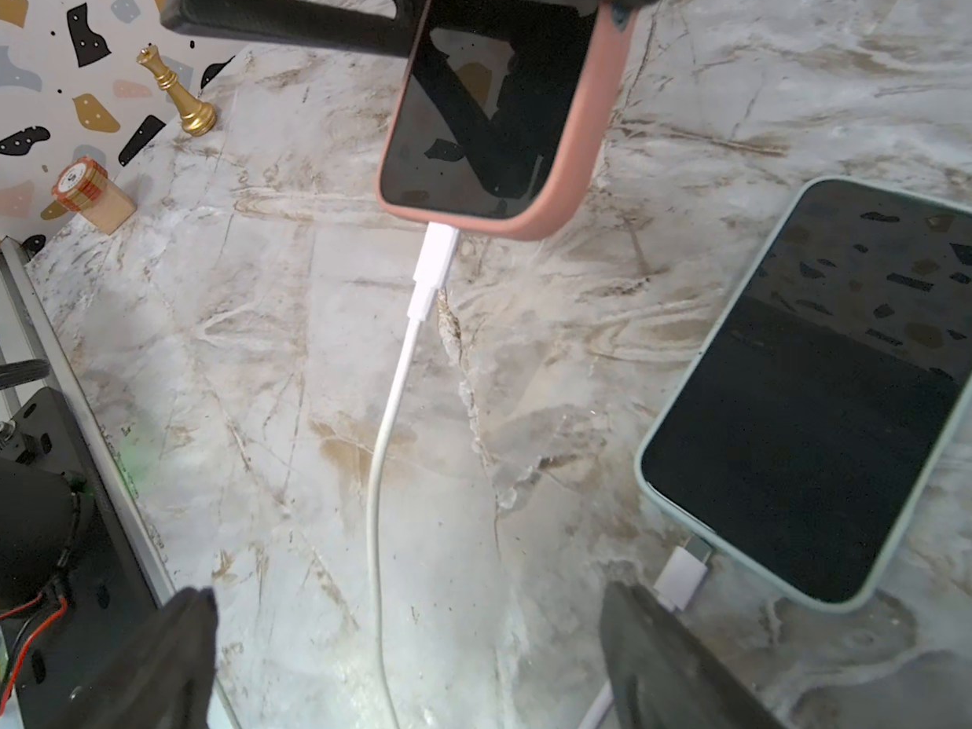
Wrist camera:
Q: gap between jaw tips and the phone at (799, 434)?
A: About 15.7 centimeters from the phone at (799, 434).
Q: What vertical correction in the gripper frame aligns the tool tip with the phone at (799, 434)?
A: It's 2.8 centimeters down.
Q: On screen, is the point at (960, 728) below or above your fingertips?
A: In the frame, the point at (960, 728) is below the fingertips.
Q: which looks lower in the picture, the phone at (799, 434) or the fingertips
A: In the picture, the fingertips appear lower than the phone at (799, 434).
